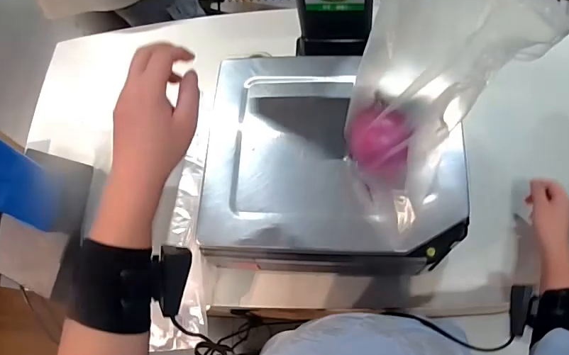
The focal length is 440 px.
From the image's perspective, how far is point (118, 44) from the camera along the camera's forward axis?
36.19 inches

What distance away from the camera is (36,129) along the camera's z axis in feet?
2.845

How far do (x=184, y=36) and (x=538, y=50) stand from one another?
743mm

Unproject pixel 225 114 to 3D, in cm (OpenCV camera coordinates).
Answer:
(-8.8, -9.4, 64.4)

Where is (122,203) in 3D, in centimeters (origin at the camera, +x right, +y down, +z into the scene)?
(-14.1, 2.2, 36.1)

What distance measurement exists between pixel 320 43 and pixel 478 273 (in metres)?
0.480

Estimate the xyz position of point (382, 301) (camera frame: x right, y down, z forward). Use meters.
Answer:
(0.152, 0.191, 0.647)

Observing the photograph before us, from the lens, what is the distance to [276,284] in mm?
669

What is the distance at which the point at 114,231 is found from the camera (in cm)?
36.1

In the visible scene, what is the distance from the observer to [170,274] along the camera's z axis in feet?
1.346

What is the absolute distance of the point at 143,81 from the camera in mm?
368

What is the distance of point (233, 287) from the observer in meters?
0.680

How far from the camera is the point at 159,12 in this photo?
3.760ft

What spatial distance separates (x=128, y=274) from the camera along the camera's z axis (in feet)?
1.199
